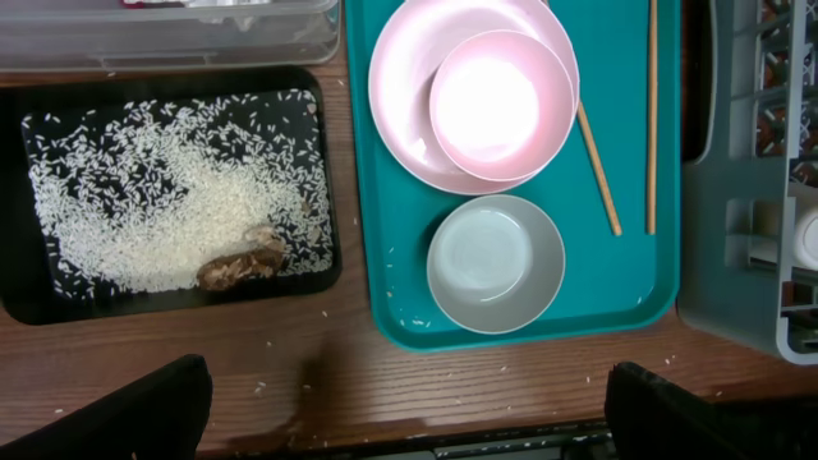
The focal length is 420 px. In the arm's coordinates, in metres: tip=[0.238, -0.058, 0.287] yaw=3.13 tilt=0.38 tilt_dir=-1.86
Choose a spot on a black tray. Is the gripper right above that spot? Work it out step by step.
Black tray: pixel (37, 293)
Going straight down, the gripper lands at: (375, 239)
Error right in the picture ~ -0.295 m
Error up in the picture ~ -0.047 m
Picture right, in the arm's axes = (cos(yaw), sin(yaw)) = (cos(3.13), sin(3.13)) = (-1.000, 0.012)
Picture up, in the arm's axes = (-sin(yaw), cos(yaw)) = (-0.012, -1.000)
Move = error right * picture right + error up * picture up = -0.295 * (-1.000, 0.012) + (-0.047) * (-0.012, -1.000) = (0.296, 0.043) m
Target = tip + move = (0.238, -0.058) + (0.296, 0.043) = (0.534, -0.015) m
Length of the move = sqrt(0.296**2 + 0.043**2) = 0.299 m
Lined up (within 0.02 m)? 0.299 >= 0.02, so no
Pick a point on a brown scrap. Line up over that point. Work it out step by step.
Brown scrap: pixel (240, 266)
Going straight down, the gripper lands at: (375, 239)
Error right in the picture ~ -0.118 m
Error up in the picture ~ -0.023 m
Picture right, in the arm's axes = (cos(yaw), sin(yaw)) = (cos(3.13), sin(3.13)) = (-1.000, 0.012)
Picture up, in the arm's axes = (-sin(yaw), cos(yaw)) = (-0.012, -1.000)
Move = error right * picture right + error up * picture up = -0.118 * (-1.000, 0.012) + (-0.023) * (-0.012, -1.000) = (0.118, 0.022) m
Target = tip + move = (0.238, -0.058) + (0.118, 0.022) = (0.356, -0.036) m
Length of the move = sqrt(0.118**2 + 0.022**2) = 0.120 m
Lined up before moving (within 0.02 m)? 0.120 >= 0.02, so no
